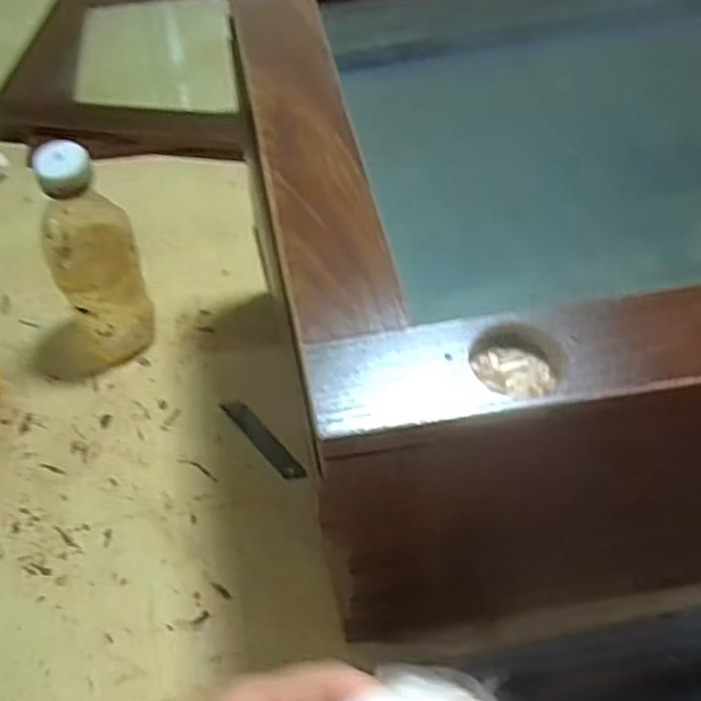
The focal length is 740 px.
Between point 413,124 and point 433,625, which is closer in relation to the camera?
point 413,124

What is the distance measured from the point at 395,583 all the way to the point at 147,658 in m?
0.189

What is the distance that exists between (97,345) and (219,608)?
26.5cm

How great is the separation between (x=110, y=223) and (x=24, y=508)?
0.244 metres

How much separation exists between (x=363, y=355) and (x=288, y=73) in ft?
0.619

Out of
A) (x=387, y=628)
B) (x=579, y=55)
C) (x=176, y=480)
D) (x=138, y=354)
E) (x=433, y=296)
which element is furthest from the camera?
(x=138, y=354)

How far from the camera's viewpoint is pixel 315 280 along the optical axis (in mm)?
317

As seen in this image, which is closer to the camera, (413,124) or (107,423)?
(413,124)

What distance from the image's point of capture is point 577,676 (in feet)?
4.433

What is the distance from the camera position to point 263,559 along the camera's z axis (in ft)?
1.806

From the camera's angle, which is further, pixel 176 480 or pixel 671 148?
pixel 176 480

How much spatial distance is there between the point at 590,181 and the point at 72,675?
456mm

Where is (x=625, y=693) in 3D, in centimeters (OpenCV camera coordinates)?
(48.9, 62.6, 135.2)

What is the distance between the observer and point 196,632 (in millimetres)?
515

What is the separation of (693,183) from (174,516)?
414mm

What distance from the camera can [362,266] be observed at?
323 millimetres

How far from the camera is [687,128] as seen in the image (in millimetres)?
387

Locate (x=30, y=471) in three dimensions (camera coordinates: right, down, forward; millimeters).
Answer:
(-275, 104, 591)

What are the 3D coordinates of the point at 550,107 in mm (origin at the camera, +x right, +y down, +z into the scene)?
(96, -118, 400)

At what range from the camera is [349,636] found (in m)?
0.507

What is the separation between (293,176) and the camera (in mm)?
356

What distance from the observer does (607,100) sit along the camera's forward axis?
40.2 cm

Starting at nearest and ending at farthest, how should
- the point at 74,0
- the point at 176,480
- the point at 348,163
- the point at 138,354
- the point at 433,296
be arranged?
the point at 433,296
the point at 348,163
the point at 176,480
the point at 138,354
the point at 74,0
